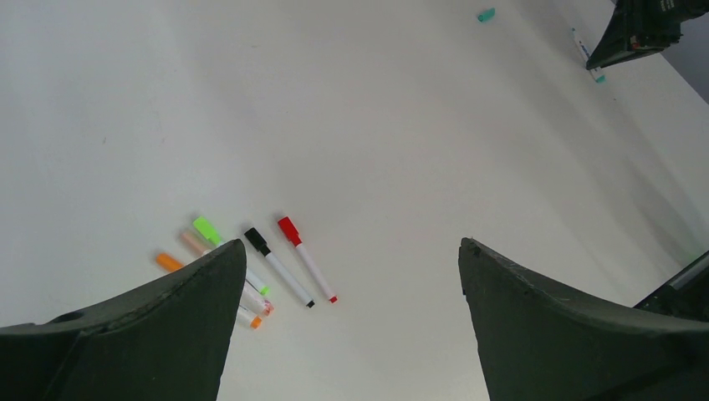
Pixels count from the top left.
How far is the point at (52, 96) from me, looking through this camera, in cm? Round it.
41 centimetres
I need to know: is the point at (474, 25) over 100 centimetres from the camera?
no
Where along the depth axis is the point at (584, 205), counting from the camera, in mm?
478 millimetres
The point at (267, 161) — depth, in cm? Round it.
42 centimetres
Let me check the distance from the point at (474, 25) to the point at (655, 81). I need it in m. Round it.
0.33 metres
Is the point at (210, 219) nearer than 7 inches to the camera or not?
no
